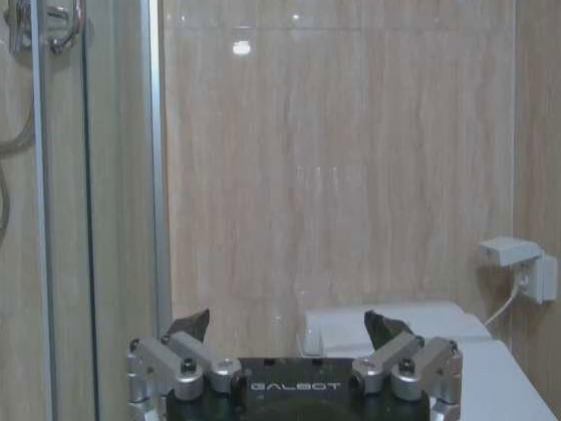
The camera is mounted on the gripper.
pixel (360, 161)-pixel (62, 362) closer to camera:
pixel (62, 362)
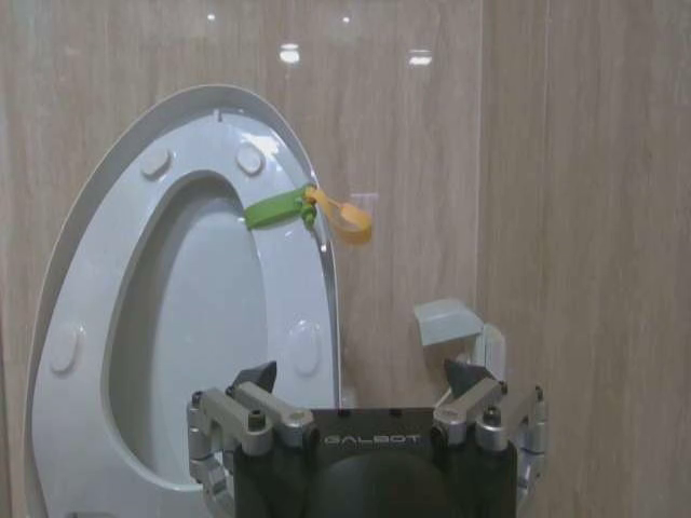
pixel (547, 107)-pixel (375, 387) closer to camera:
pixel (547, 107)
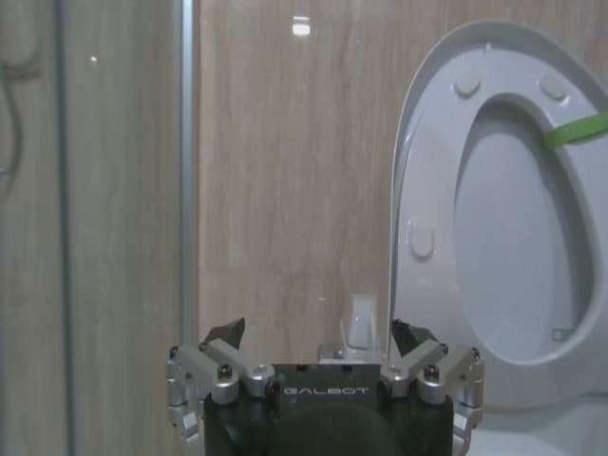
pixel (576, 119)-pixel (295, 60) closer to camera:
pixel (576, 119)
